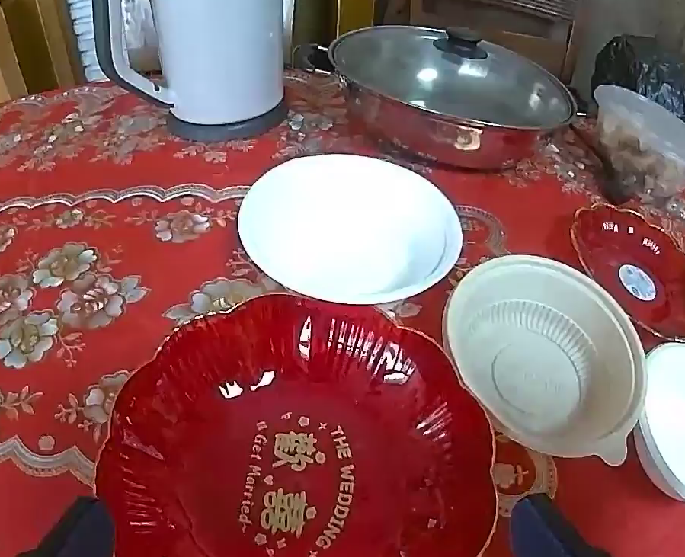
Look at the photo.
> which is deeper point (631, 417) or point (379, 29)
Looks like point (379, 29).
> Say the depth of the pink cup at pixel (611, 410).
I don't see a pink cup.
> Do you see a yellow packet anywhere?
Nope.
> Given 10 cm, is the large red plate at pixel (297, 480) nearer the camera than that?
Nope.
